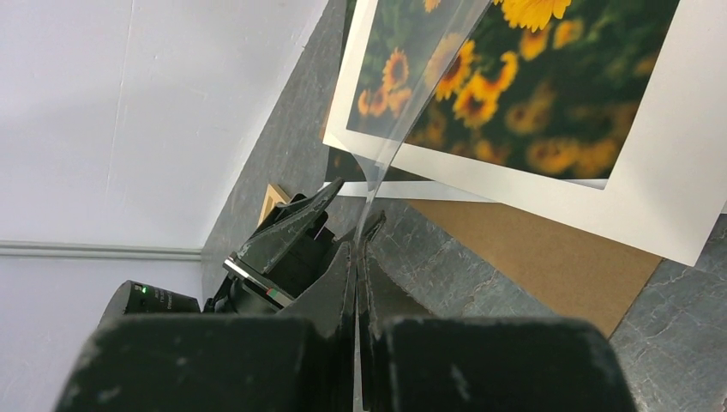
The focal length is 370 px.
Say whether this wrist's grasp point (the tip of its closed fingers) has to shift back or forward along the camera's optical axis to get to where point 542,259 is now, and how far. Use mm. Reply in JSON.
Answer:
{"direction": "forward", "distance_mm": 88}

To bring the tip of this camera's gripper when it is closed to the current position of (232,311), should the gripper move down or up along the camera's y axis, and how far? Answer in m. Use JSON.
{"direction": "down", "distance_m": 0.061}

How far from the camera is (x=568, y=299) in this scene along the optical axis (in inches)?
8.74

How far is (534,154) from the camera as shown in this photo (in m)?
0.249

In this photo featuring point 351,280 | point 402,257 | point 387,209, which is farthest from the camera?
point 387,209

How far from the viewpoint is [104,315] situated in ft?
0.800

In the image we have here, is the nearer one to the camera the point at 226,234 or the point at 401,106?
the point at 401,106

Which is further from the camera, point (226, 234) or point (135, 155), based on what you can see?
point (226, 234)

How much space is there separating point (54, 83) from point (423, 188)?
2.002 ft

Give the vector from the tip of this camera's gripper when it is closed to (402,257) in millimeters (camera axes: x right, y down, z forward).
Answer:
(40, 31, 199)

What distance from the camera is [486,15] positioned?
0.297 metres

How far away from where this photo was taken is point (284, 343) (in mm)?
32

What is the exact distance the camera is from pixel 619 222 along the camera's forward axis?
0.200 metres

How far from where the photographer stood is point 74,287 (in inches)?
34.42

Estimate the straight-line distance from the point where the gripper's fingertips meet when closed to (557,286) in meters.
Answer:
0.149

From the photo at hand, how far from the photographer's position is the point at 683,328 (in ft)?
0.588

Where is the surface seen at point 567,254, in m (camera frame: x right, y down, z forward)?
(0.126, 0.029, 0.225)

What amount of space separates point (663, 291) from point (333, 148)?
36.4 cm

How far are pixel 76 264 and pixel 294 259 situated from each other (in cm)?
90.7

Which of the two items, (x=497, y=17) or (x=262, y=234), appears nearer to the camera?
(x=262, y=234)

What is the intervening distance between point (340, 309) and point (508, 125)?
23.3 cm

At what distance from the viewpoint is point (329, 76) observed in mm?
508

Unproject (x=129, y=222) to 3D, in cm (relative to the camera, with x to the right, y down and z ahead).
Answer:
(-56.3, 3.7, 89.1)

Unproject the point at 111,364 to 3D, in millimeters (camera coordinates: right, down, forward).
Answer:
(-21, 13, 31)

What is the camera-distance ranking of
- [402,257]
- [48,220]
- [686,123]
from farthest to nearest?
[48,220]
[402,257]
[686,123]

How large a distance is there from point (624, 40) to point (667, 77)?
0.115 feet

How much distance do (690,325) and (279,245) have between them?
8.66 inches
